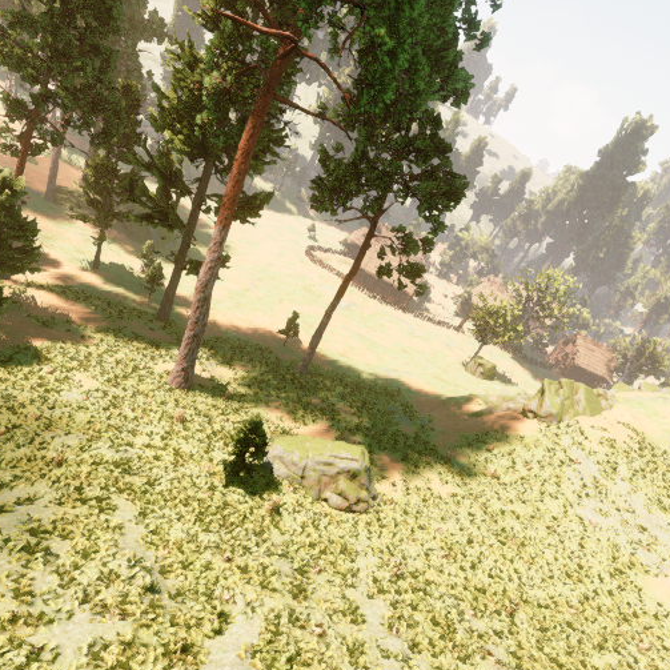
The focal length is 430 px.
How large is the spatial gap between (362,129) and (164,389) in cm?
1991

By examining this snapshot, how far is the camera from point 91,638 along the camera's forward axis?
9939 millimetres

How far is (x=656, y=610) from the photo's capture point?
1914cm

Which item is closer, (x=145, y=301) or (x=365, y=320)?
(x=145, y=301)

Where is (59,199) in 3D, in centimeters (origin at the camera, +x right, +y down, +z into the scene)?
(-3245, -1600, 5109)

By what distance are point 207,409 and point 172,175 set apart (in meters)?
17.4

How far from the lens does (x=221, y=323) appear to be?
42.0 metres

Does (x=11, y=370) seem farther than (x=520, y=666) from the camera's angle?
Yes

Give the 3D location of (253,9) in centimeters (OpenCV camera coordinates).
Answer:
(-542, -2178, 2876)

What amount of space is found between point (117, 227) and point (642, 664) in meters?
59.1

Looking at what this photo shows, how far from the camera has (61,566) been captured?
12060 mm

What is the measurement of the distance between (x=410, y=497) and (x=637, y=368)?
74.6 metres

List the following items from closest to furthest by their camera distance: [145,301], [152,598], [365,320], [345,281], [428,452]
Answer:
1. [152,598]
2. [428,452]
3. [345,281]
4. [145,301]
5. [365,320]

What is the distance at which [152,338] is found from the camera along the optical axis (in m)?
32.9

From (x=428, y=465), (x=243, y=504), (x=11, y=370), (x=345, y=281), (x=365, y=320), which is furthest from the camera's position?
(x=365, y=320)

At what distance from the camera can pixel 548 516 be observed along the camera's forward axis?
23.5 meters

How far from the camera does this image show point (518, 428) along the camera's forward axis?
98.8 feet

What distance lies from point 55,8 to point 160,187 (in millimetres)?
12541

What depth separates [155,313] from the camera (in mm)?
37079

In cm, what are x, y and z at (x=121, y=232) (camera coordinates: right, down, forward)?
(-2586, -1246, 5251)

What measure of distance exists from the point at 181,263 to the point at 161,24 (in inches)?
1409

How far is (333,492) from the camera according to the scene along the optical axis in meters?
21.4

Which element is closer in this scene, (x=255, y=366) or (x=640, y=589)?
(x=640, y=589)
